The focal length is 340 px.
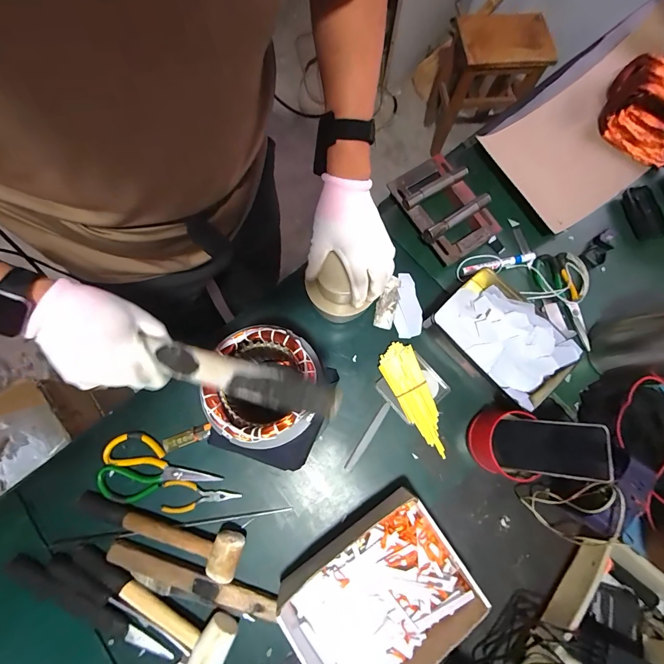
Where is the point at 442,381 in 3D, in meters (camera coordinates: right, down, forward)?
(0.193, 0.087, 0.590)

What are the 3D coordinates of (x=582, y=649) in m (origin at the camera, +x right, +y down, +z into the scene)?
(0.344, 0.435, 0.462)

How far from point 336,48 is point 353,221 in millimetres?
179

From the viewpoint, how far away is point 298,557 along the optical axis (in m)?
0.525

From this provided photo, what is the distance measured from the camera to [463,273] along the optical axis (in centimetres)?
62.6

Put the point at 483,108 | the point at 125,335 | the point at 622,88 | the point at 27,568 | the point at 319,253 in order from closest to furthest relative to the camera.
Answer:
1. the point at 125,335
2. the point at 319,253
3. the point at 27,568
4. the point at 622,88
5. the point at 483,108

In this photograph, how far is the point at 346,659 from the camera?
469mm

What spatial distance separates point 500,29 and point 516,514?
1.536 metres

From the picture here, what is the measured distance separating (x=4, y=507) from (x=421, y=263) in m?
0.792

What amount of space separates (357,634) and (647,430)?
21.37 inches

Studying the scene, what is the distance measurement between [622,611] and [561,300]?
498 millimetres

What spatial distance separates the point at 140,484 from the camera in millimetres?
533

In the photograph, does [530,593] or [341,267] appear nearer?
[341,267]

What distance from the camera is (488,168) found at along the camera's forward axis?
0.700 m

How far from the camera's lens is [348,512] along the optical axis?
0.546 meters

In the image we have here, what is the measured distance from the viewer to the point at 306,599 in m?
0.487

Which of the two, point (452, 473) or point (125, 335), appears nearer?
point (125, 335)

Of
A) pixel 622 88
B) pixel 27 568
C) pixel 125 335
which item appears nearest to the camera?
pixel 125 335

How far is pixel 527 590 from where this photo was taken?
0.534 metres

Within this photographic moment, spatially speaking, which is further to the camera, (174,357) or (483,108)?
(483,108)

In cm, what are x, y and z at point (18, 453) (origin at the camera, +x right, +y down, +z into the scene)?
(-92.3, 35.7, 99.1)

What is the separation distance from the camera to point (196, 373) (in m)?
0.324

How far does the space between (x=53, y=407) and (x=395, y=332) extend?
893 mm
